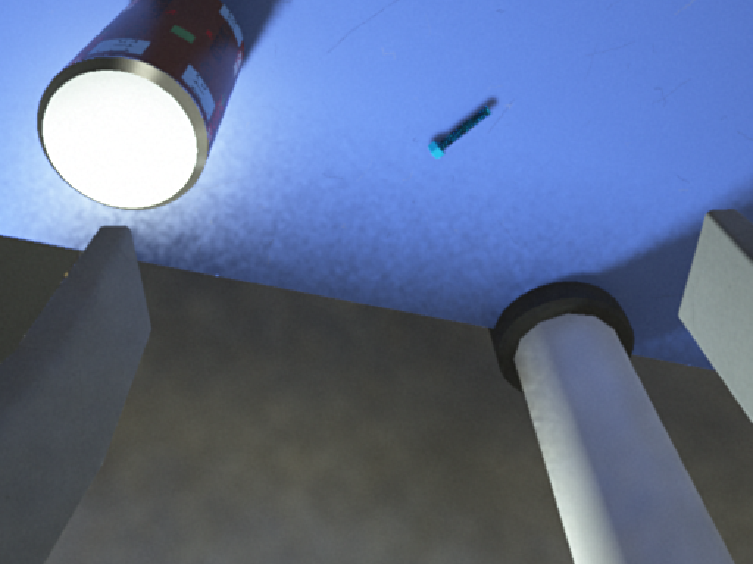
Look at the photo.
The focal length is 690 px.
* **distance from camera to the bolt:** 0.388 metres
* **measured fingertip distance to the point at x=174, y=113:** 0.181 metres
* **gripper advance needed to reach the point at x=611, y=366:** 0.216 metres
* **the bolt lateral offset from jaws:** right by 0.058 metres
